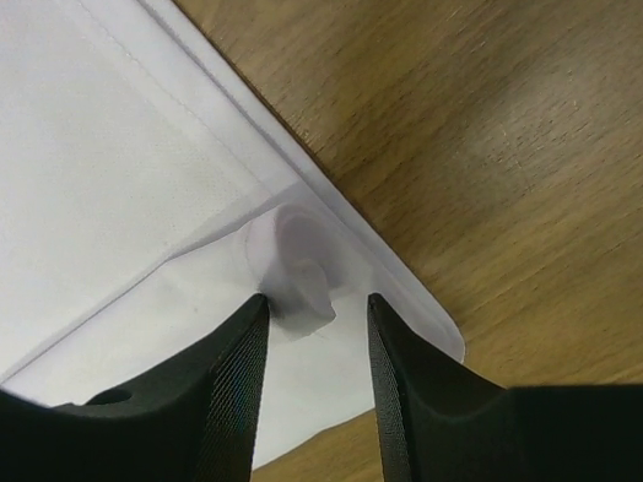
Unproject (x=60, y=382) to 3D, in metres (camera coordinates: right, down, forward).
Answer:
(-0.114, 0.061, 0.211)

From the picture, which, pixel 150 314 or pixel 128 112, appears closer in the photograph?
pixel 128 112

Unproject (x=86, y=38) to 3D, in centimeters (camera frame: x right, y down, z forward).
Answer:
(-6.7, -5.8, 13.8)

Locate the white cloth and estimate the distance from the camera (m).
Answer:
(301,269), 0.151 m

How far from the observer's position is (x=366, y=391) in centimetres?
18.9

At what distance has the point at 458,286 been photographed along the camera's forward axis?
0.160 m

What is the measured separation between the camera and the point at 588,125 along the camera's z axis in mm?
129

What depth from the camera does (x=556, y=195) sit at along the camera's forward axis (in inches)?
5.52

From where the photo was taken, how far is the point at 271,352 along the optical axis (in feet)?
0.608

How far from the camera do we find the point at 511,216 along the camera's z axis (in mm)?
145

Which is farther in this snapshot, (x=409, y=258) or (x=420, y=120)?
(x=409, y=258)

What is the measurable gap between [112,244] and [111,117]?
4.6 centimetres

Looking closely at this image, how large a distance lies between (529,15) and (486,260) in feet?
0.237

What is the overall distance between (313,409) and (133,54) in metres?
0.145

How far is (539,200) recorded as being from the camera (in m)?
0.142

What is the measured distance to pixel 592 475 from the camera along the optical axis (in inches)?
1.16

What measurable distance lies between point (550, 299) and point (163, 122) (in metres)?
0.136

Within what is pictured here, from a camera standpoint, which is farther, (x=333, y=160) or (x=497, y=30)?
(x=333, y=160)
